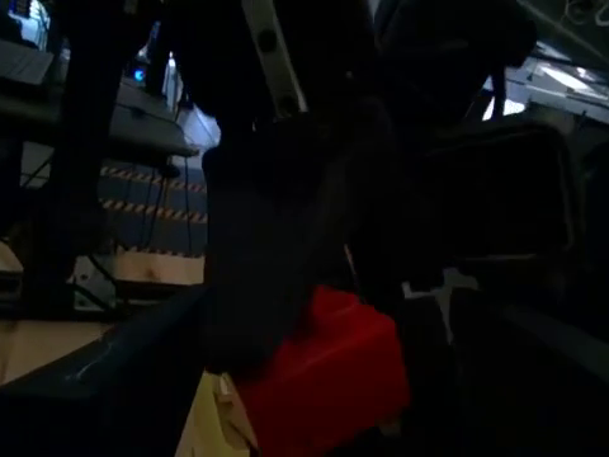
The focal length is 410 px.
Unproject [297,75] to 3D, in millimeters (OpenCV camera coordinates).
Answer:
(-2, -49, 133)

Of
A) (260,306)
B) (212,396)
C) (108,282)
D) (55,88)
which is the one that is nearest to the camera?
(260,306)

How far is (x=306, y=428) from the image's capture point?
87 millimetres

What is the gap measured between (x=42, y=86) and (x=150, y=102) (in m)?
0.319

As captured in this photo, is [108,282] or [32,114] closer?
[108,282]

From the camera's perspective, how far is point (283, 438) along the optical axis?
85 millimetres

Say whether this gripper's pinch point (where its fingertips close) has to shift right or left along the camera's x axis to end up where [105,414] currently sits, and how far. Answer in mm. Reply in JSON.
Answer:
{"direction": "left", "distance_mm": 37}

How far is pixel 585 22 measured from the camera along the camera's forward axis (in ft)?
11.838

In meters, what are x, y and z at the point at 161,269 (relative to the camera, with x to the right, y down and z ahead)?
(-0.241, 0.070, 0.693)

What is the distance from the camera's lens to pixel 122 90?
1047mm

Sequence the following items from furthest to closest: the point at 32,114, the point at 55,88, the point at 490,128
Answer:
the point at 55,88 > the point at 32,114 > the point at 490,128

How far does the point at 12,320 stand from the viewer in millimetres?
492

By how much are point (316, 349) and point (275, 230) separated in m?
0.029

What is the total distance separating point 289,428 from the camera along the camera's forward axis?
3.37 inches

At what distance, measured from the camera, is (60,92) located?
800 millimetres

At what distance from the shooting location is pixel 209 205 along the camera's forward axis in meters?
0.118

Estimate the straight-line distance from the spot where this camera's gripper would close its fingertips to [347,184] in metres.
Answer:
0.031

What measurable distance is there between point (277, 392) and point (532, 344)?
0.050m

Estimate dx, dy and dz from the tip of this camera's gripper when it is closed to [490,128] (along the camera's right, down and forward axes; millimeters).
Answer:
(57, -54, 37)

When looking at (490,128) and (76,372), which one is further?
(490,128)

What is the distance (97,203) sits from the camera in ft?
1.544

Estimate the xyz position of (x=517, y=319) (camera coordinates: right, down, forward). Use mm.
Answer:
(43, 19, 85)

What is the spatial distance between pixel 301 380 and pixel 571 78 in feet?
14.805

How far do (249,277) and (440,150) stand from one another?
9.7 cm

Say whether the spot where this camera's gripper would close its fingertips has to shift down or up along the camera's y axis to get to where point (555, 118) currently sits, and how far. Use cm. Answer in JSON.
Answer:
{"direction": "up", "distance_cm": 5.5}

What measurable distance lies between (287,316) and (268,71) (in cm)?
8.2

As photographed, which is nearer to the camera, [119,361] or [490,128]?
[119,361]
